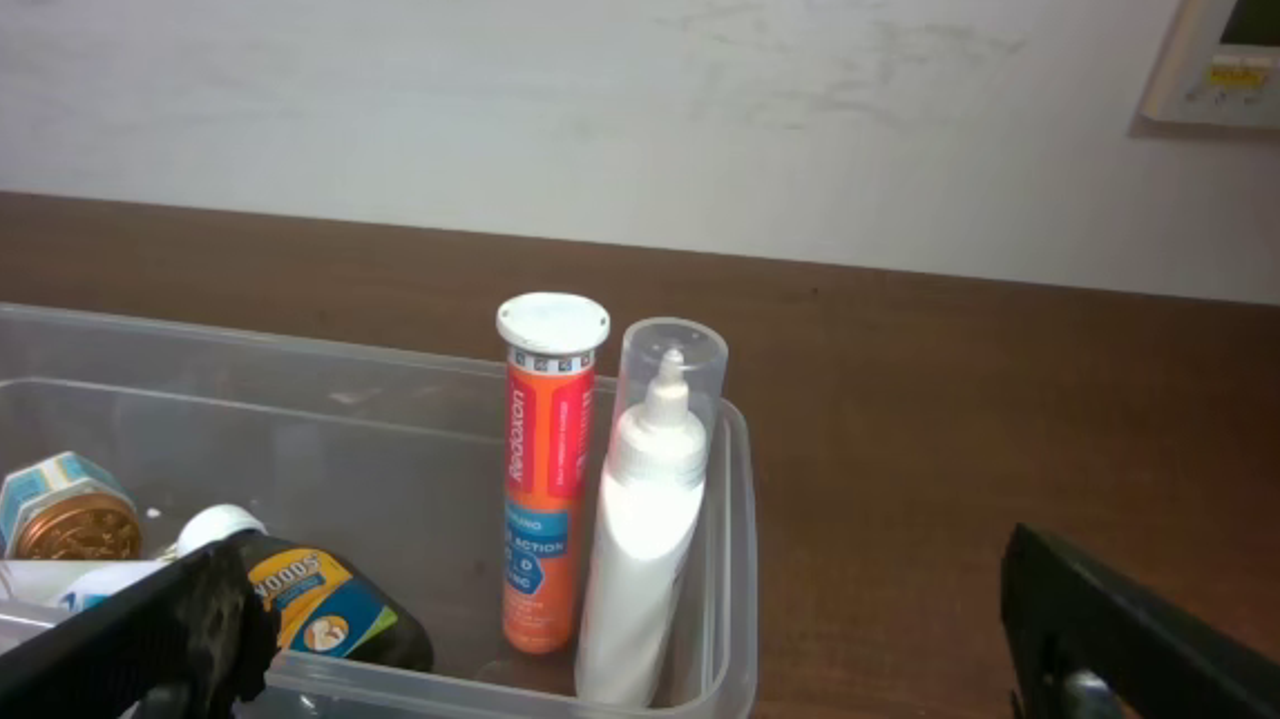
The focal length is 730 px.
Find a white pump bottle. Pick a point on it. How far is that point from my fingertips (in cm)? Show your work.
Where the fingertips would meet: at (595, 580), depth ≈ 9.5 cm
White pump bottle: at (655, 465), depth ≈ 20.6 cm
Forward = object depth − fingertip depth = 20.6 − 9.5 = 11.1 cm
Right of the fingertips ≈ 1.7 cm
Down from the fingertips ≈ 0.8 cm
Straight-line distance = √(forward² + right² + down²) = √(11.1² + 1.7² + 0.8²) = 11.3 cm
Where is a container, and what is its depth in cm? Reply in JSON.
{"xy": [307, 429], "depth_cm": 29.7}
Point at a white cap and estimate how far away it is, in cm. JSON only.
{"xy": [224, 519], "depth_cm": 28.7}
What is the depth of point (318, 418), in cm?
29.3
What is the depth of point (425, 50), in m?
0.574
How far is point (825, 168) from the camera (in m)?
0.583
